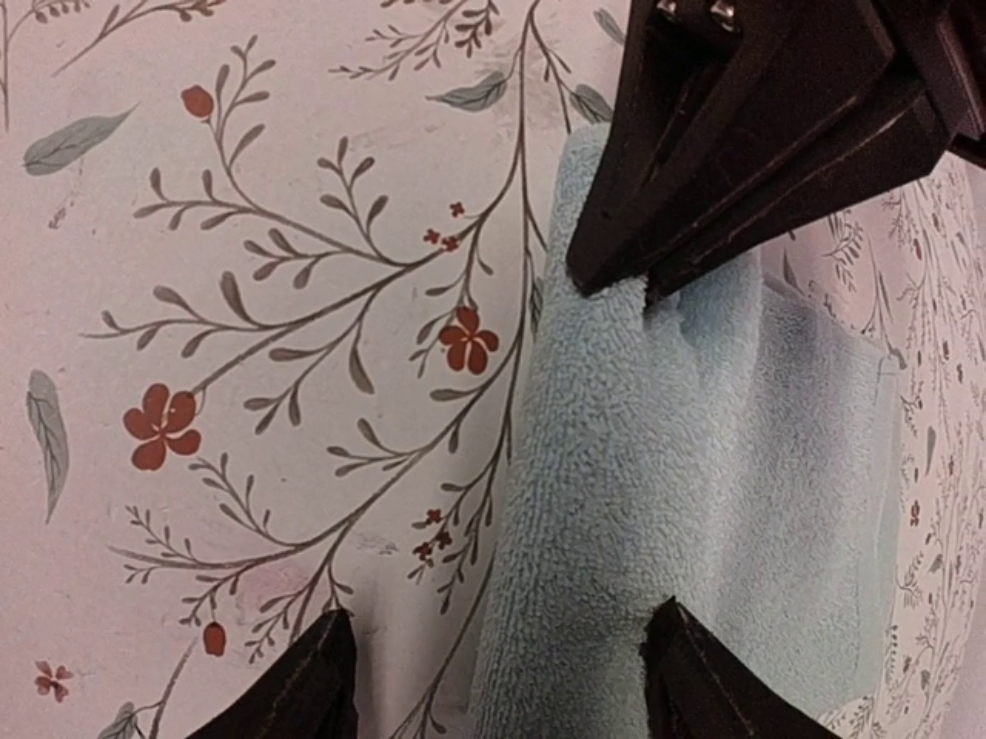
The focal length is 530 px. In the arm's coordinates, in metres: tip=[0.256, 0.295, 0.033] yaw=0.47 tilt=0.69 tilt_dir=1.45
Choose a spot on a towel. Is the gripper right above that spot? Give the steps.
Towel: pixel (706, 453)
Spot straight below the gripper: (502, 634)
Offset right in the image ≈ 0.049 m
Offset up in the image ≈ 0.033 m
Image right, in the arm's axes = (cos(yaw), sin(yaw)) = (cos(0.47), sin(0.47)) = (0.892, 0.453)
Image up, in the arm's axes = (-sin(yaw), cos(yaw)) = (-0.453, 0.892)
Move = offset right * image right + offset up * image up = 0.049 * (0.892, 0.453) + 0.033 * (-0.453, 0.892) = (0.029, 0.052) m
Goal = tip + move = (0.256, 0.295) + (0.029, 0.052) = (0.285, 0.347) m
Distance to move = sqrt(0.029^2 + 0.052^2) = 0.060 m
Lined up (within 0.02 m)? 0.060 >= 0.02, so no
